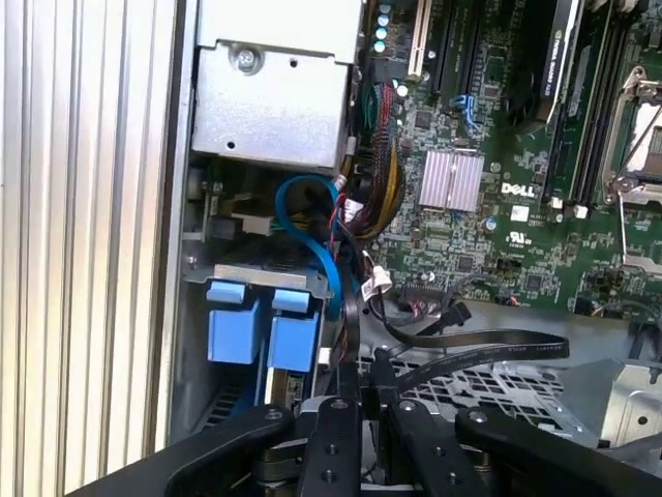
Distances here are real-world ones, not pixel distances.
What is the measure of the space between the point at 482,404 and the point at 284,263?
18.1 cm

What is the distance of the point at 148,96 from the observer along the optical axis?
33.3cm

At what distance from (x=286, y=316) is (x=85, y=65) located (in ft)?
0.942

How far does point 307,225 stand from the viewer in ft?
0.854

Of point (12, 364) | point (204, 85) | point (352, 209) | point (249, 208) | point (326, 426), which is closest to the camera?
point (326, 426)

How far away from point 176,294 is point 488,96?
26.1 centimetres

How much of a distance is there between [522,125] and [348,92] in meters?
0.137

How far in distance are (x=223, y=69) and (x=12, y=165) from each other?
11.10 inches

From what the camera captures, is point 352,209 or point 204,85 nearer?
point 204,85

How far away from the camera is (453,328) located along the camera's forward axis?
0.348 meters

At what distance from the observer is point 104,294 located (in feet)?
1.170

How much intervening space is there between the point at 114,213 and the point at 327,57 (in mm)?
260

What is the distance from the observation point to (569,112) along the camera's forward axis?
291 mm

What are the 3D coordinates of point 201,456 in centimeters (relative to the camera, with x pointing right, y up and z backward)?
(-2.9, -4.5, -8.9)

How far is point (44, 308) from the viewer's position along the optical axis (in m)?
0.359

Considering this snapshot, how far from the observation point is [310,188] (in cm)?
25.3

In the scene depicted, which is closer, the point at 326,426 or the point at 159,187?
the point at 326,426

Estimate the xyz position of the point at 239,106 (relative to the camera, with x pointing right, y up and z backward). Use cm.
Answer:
(-3.9, 6.2, -17.2)

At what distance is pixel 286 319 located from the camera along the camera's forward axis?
195 mm

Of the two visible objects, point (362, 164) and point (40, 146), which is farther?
point (40, 146)

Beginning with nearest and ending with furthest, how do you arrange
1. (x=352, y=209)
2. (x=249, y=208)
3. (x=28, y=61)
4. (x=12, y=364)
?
(x=249, y=208) → (x=352, y=209) → (x=28, y=61) → (x=12, y=364)

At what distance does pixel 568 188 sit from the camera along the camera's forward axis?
28.7cm

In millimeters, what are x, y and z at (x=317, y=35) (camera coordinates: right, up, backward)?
(-6, 89, -166)
